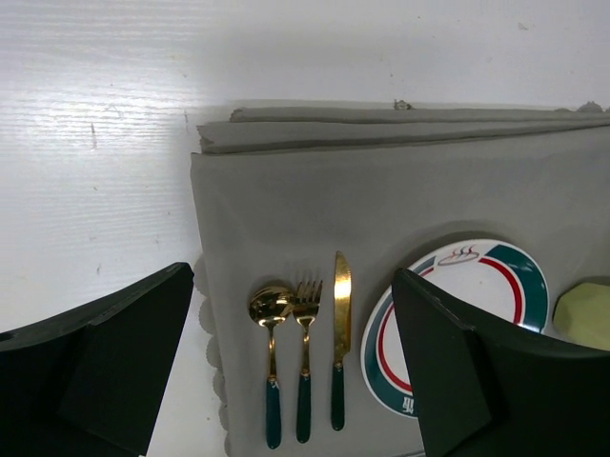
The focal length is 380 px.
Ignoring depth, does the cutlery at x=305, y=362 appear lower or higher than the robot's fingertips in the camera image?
Lower
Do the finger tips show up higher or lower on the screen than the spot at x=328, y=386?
Higher
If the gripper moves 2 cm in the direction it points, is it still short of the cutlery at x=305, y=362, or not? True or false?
True
